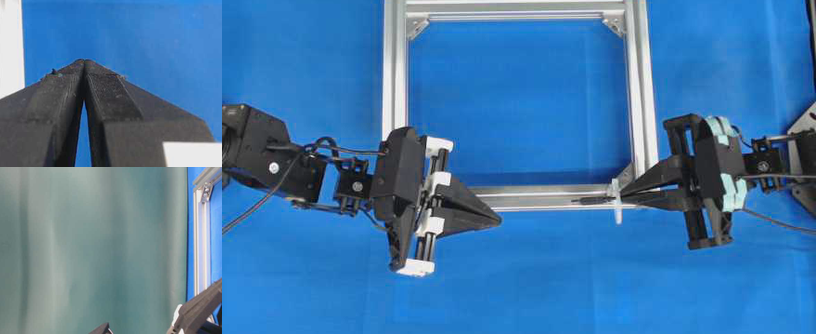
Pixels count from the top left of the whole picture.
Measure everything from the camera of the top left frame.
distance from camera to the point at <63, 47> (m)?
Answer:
0.274 metres
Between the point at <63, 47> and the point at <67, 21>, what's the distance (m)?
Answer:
0.025 metres
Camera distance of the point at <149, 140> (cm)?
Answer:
7.3 centimetres
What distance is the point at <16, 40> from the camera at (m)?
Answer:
0.245 metres
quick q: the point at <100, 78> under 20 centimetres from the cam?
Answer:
Yes
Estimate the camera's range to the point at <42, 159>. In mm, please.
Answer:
67 millimetres
